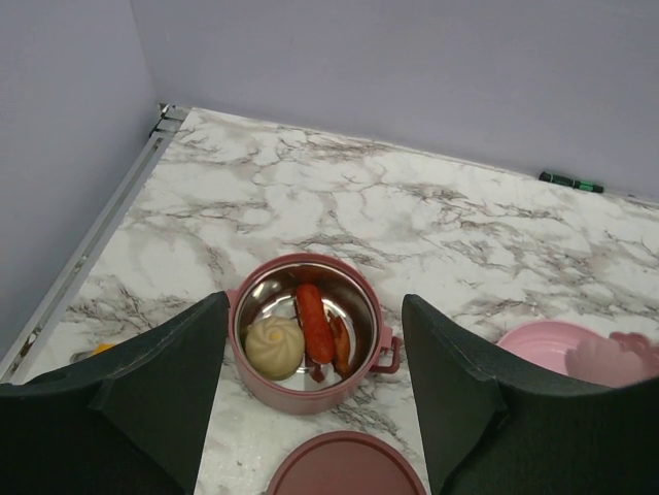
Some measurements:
viewer distance to the red sausage at <319, 339>: 39.4 cm
required lateral move for the pink plate at <543, 342>: Right
the maroon disc lid left-right offset from the fingertips: 1.9 cm right
the maroon disc lid camera distance: 36.5 cm
forward gripper travel left to the pink plate at <543, 342>: 13.3 cm
